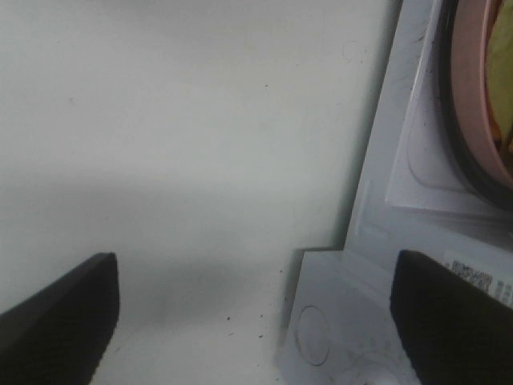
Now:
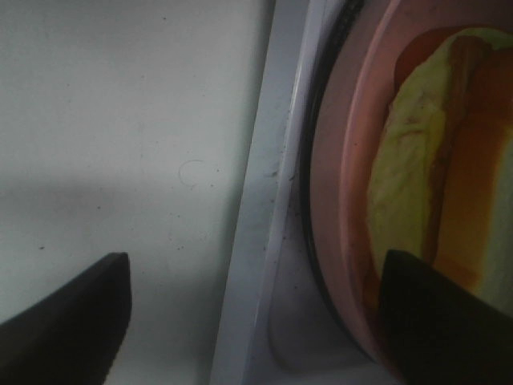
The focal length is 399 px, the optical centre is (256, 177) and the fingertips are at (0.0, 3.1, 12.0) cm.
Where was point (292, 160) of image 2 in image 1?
[434, 28]
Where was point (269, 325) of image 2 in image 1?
[407, 149]
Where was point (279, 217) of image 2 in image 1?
[422, 68]
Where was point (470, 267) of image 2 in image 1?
out of view
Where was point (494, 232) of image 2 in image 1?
out of view
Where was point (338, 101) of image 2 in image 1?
out of view
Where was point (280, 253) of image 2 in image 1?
[420, 95]
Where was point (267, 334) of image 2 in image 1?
[406, 156]
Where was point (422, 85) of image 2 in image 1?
out of view
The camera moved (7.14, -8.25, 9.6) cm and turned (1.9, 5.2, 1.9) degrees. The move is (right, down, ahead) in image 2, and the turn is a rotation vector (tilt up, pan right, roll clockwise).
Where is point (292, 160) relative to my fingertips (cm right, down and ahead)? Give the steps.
Same point in image 1: (434, 28)
Lens distortion: small
With the camera's turn undone = (434, 28) rotated by (-1.9, -5.2, -1.9) degrees = (386, 43)
Parallax in y = 43 - 160 = -117 px
Pixels from centre = 43 - 177 = -134 px
Depth = (focal length * move down - pixels from centre * move ahead) / parallax = (399 * (-8.25) - (-134) * 9.6) / (-117) = (-3291.75 - (-1286.4)) / (-117) = -2005.35 / (-117) = 17.1 cm
Right of the camera = (x - centre x) * depth / focal length = (292 - 256) * 17.1 / 399 = 1.5 cm
Down from the camera = (y - centre y) * depth / focal length = (160 - 177) * 17.1 / 399 = -0.7 cm
From the fingertips = (right, down, depth) - fingertips = (1.5, -0.7, 17.1) - (0.0, 3.1, 12.0) = (1.5, -3.8, 5.1) cm
Between the fingers? no
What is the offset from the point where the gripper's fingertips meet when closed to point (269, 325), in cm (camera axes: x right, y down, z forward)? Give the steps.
Same point in image 1: (407, 149)
Lens distortion: small
With the camera's turn undone = (407, 149) rotated by (-1.9, -5.2, -1.9) degrees = (366, 159)
Parallax in y = 159 - 325 = -166 px
Pixels from centre = 159 - 177 = -18 px
Depth = (focal length * move down - pixels from centre * move ahead) / parallax = (399 * (-8.25) - (-18) * 9.6) / (-166) = (-3291.75 - (-172.8)) / (-166) = -3118.95 / (-166) = 18.8 cm
Right of the camera = (x - centre x) * depth / focal length = (269 - 256) * 18.8 / 399 = 0.6 cm
Down from the camera = (y - centre y) * depth / focal length = (325 - 177) * 18.8 / 399 = 7.0 cm
From the fingertips = (right, down, depth) - fingertips = (0.6, 7.0, 18.8) - (0.0, 3.1, 12.0) = (0.6, 3.9, 6.8) cm
Between the fingers? no
